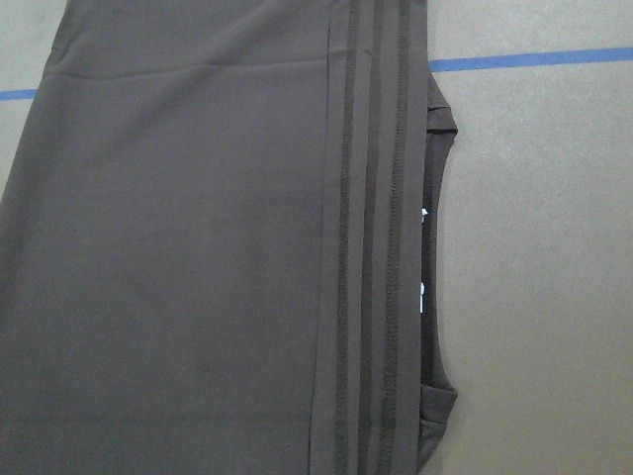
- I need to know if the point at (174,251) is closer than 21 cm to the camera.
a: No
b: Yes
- a: No
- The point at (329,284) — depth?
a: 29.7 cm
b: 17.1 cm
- a: 29.7 cm
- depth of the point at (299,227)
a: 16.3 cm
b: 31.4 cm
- b: 31.4 cm
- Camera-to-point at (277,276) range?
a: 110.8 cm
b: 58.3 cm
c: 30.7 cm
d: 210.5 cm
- c: 30.7 cm
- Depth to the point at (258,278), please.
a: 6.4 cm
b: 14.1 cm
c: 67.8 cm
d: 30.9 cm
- d: 30.9 cm
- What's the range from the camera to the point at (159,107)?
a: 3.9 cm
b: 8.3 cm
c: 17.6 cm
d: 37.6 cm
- d: 37.6 cm
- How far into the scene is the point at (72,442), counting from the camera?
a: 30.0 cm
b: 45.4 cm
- a: 30.0 cm
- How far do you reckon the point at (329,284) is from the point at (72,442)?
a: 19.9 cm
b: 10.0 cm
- a: 19.9 cm
